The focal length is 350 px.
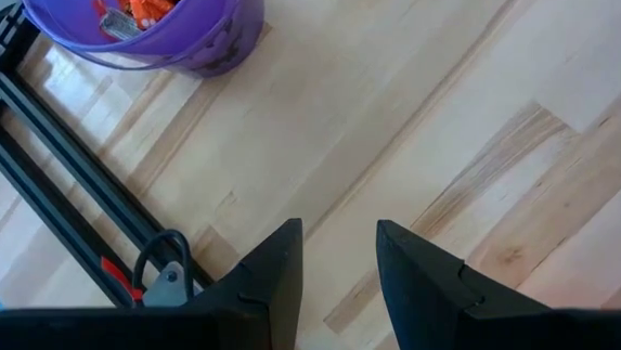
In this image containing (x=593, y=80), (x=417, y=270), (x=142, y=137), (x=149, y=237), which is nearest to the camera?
(x=417, y=270)

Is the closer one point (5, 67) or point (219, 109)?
point (219, 109)

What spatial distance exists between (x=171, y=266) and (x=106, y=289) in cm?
7.5

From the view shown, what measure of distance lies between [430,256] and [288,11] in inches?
10.91

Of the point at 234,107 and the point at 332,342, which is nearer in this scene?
the point at 332,342

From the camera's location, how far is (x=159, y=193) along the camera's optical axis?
1.067 ft

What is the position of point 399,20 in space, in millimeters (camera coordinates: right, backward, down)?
(71, -280, -125)

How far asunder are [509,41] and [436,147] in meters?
0.096

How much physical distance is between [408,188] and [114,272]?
9.14 inches

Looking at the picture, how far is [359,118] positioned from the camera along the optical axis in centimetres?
28.6

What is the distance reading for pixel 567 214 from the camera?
0.251m

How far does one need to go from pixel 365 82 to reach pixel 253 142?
0.108 metres

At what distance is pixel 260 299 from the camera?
0.060 metres

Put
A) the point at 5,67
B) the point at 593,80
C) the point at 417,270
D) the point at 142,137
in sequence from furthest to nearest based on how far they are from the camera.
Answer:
1. the point at 5,67
2. the point at 142,137
3. the point at 593,80
4. the point at 417,270

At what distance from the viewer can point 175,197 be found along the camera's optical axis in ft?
1.056

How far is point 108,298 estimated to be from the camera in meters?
0.333

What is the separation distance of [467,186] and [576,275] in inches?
3.76

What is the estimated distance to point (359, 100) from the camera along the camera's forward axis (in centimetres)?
28.6

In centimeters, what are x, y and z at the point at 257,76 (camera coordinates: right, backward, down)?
(-4.7, -30.6, -8.6)

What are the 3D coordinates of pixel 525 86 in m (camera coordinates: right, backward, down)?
(0.159, -0.259, -0.066)

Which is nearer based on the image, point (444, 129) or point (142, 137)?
point (444, 129)

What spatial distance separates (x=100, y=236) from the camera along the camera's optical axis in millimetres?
336

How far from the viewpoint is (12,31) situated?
13.63 inches
